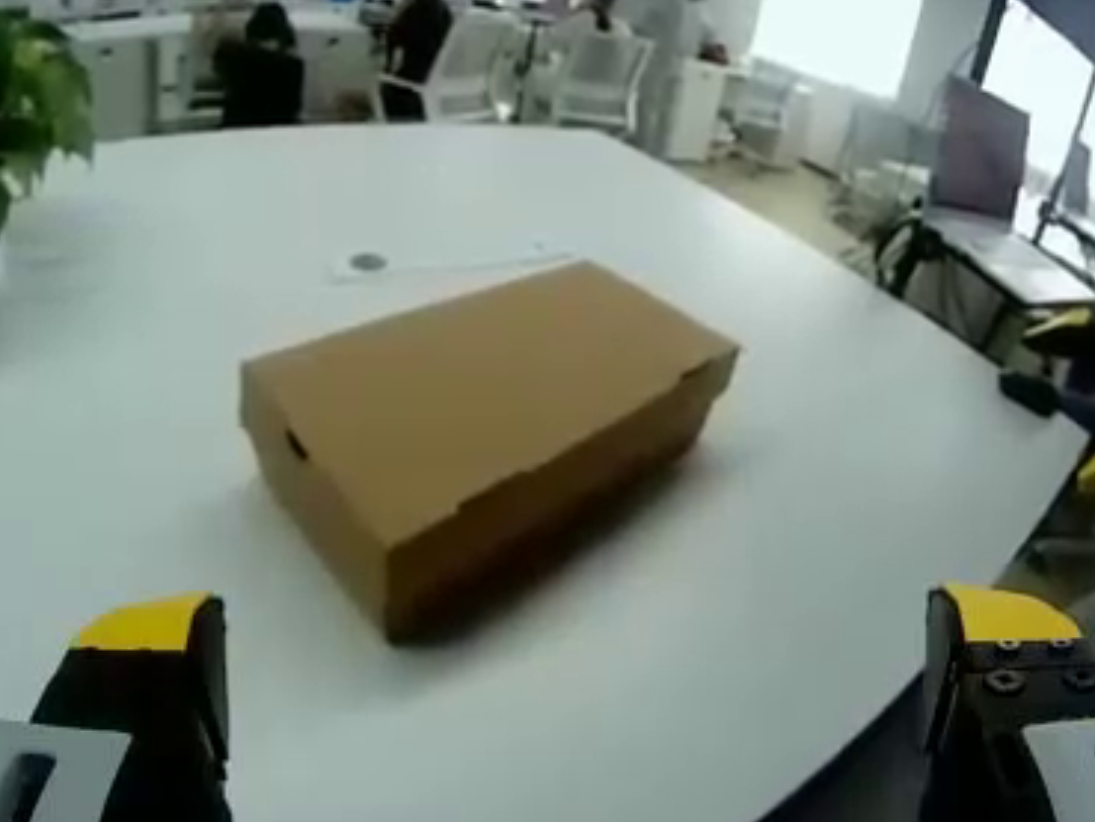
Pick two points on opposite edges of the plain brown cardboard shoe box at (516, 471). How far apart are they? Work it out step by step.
Physical size ≈ 18.3 cm
Edges: (463, 297), (545, 567)
Size in pixels = √((545 - 463)² + (567 - 297)²) = 282 px
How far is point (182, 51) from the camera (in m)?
2.494
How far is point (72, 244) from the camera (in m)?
0.546
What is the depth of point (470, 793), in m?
0.226
